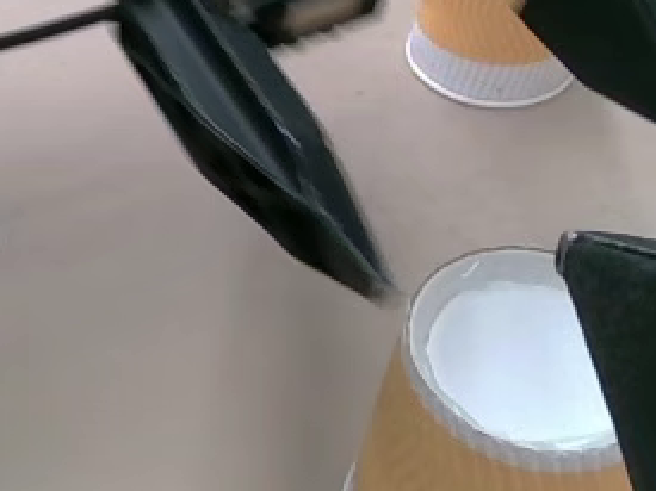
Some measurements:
Estimate depth: the spot at (368, 89).
=> roughly 380 mm
Estimate the distance between the camera and the spot at (239, 156).
=> roughly 157 mm
Find the distance between the spot at (189, 420) and the camera.
=> roughly 269 mm
How far is the spot at (146, 60) from me, looking through this camera?
=> roughly 173 mm
Which is farther away in this picture, the spot at (559, 196) or the spot at (406, 442)?
=> the spot at (559, 196)
How far does the spot at (487, 36) sit from the spot at (146, 60)?
=> roughly 211 mm
